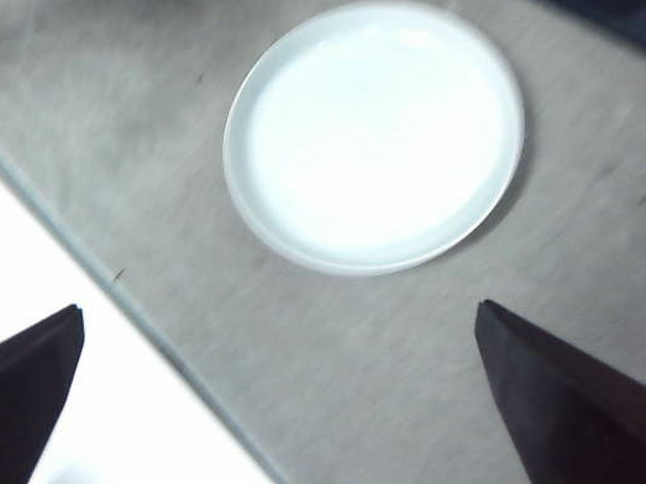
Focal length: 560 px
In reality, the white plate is 18.6 centimeters wide.
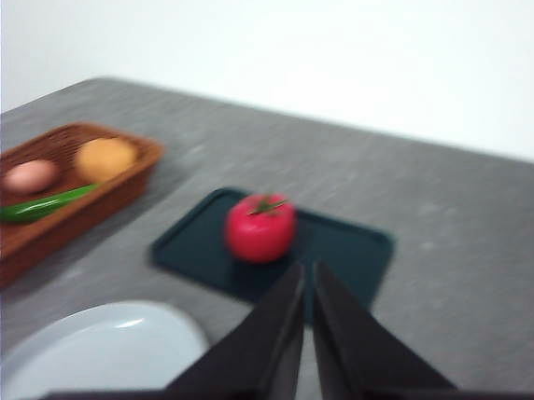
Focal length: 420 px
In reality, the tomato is 7.6 centimeters wide.
